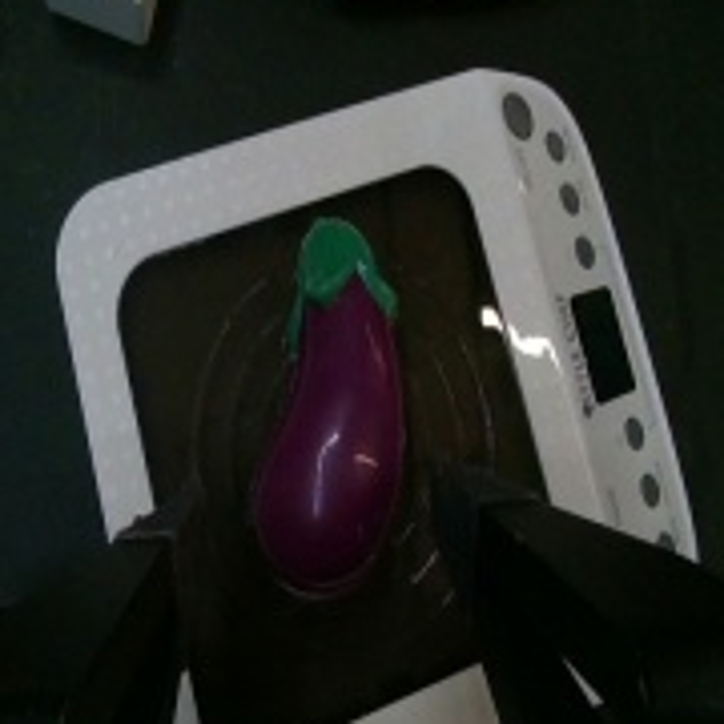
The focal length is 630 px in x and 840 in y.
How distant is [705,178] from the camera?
0.841 feet

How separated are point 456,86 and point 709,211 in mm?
115

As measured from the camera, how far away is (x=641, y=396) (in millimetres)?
213

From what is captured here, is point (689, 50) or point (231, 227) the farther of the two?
point (689, 50)

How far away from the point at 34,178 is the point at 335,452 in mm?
134

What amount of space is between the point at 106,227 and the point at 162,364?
0.034 metres

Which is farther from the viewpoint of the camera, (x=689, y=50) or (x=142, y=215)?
(x=689, y=50)

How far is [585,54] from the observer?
0.254 metres

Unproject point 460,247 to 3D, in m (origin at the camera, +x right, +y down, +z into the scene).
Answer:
(0.031, -0.027, 0.206)

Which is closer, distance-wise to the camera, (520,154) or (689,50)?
(520,154)

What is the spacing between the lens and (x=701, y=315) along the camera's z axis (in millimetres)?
248

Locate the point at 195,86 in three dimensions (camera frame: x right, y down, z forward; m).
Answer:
(-0.060, -0.074, 0.223)

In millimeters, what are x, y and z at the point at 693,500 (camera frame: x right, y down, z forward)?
(119, 38, 236)

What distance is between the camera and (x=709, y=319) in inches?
9.76

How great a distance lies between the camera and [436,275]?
8.03 inches

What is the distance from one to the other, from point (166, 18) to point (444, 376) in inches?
5.42

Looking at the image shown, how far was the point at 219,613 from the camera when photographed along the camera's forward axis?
0.175 m

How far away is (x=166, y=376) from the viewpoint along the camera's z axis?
0.180 m

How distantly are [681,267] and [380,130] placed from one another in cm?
12.7

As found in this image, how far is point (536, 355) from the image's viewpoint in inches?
8.00

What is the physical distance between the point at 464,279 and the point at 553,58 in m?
0.091
